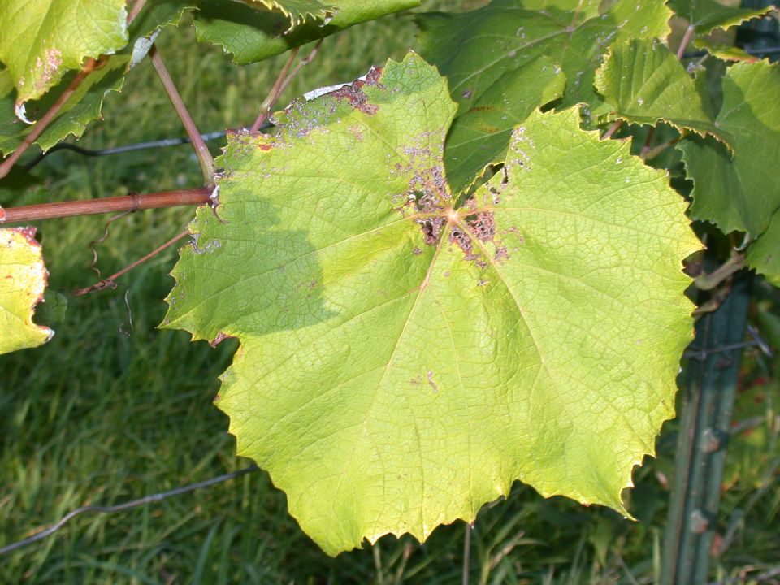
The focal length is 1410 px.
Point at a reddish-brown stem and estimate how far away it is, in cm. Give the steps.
Pixel: (184, 117)
Edges: (152, 47), (212, 182)
Apparent size = sqrt((212 - 152)**2 + (182 - 47)**2) = 148 px
Real size ~ 4.0 cm
Depth = focal length * real size / apparent size = 1410 * 4.0 / 148 = 38.1 cm
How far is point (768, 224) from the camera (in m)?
0.422
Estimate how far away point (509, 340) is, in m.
0.385
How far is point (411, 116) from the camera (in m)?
0.379
